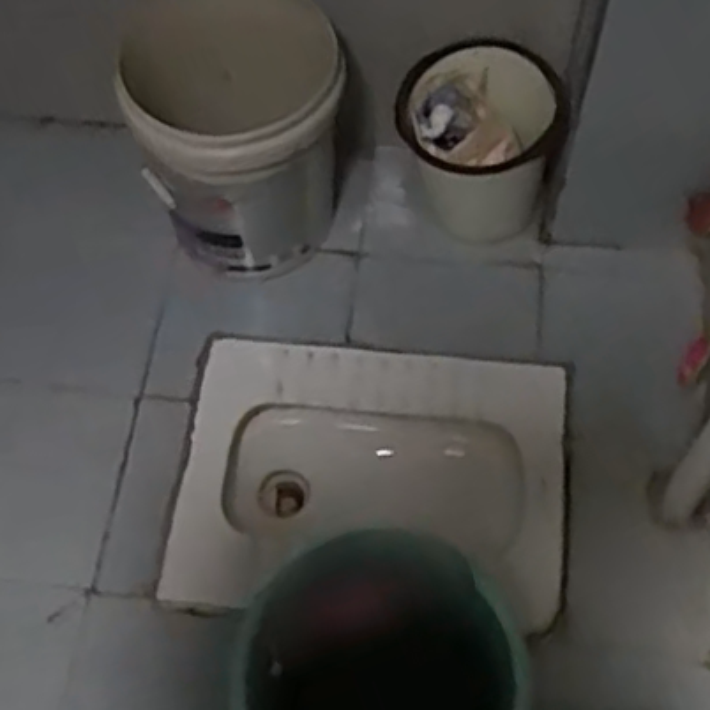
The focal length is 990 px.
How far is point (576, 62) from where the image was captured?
1.444 metres

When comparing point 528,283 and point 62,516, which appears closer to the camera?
point 62,516

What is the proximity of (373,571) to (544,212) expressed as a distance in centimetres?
74.9

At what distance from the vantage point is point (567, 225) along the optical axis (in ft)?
5.378

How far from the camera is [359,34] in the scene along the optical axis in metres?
1.537

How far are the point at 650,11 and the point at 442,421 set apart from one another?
0.659 metres

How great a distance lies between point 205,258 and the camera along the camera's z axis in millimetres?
1611

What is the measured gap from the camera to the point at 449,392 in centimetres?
155.8

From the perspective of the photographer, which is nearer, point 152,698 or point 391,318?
point 152,698

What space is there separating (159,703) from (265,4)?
996 mm

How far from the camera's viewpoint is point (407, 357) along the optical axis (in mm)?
1576

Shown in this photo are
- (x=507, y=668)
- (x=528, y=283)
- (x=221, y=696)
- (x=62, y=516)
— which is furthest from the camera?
(x=528, y=283)

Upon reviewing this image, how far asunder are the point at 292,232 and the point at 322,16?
12.83 inches

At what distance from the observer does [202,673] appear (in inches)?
51.83

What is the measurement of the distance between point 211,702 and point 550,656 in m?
0.465

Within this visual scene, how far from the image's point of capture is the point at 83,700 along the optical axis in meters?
1.320

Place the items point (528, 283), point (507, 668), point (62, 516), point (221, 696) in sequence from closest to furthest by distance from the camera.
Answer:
1. point (507, 668)
2. point (221, 696)
3. point (62, 516)
4. point (528, 283)

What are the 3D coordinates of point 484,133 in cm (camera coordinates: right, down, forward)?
(19.6, -33.5, 149.7)

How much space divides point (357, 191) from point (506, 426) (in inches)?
20.41

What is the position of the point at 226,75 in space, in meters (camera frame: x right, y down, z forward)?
(-0.202, -0.442, 1.569)

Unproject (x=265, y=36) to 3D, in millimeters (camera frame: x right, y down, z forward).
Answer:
(-136, -487, 1517)

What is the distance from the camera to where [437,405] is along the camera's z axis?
5.113 ft

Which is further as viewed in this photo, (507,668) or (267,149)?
(267,149)
